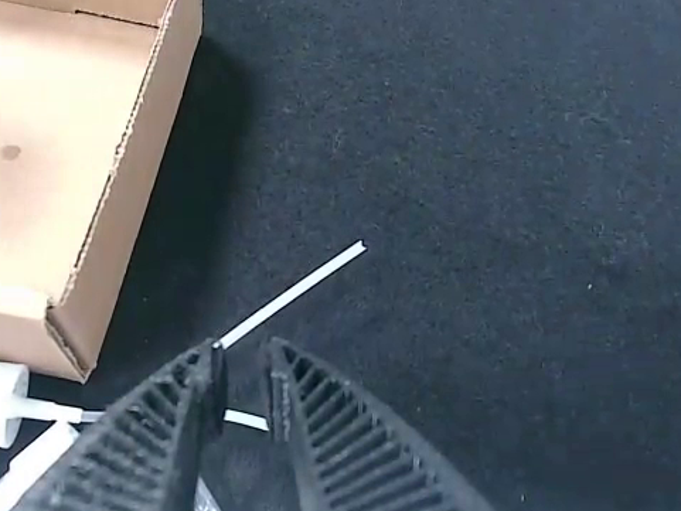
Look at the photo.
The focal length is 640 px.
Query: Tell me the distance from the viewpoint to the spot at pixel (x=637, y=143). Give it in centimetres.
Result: 25.9
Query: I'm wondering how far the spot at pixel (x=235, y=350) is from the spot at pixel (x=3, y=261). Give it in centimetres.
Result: 7.9
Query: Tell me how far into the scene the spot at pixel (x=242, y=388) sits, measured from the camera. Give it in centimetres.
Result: 19.0
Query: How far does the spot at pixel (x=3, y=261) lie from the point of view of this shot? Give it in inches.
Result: 7.8
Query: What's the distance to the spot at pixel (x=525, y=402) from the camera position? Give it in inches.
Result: 7.9
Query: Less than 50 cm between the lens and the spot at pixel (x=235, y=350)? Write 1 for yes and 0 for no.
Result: 1
